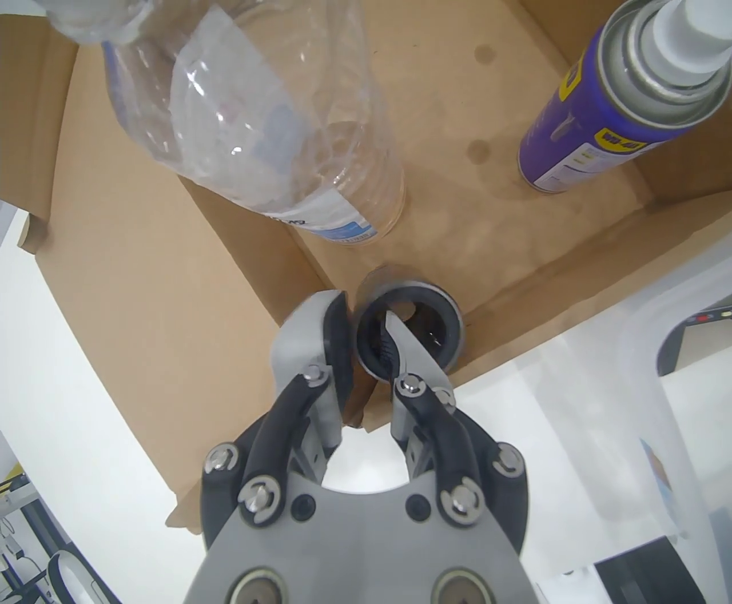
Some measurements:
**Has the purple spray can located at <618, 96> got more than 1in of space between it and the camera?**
yep

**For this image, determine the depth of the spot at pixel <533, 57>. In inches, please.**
5.8in

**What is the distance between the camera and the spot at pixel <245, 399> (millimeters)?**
172mm

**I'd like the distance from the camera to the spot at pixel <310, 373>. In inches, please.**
3.8in

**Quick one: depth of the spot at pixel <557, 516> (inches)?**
7.6in

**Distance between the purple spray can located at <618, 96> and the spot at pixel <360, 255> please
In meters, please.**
0.145m

